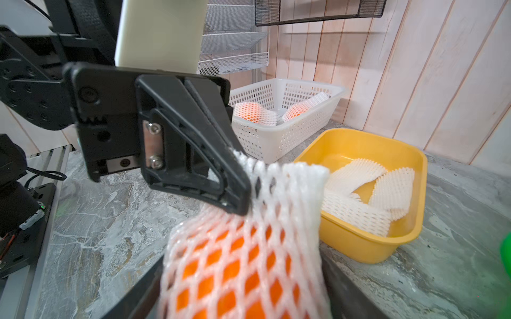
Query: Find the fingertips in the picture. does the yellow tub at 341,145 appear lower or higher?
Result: higher
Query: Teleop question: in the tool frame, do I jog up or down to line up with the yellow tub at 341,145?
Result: down
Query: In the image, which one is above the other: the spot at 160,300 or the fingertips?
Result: the fingertips
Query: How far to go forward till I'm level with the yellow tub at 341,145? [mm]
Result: 302 millimetres
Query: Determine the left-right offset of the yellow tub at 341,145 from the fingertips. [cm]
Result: 21.0 centimetres right
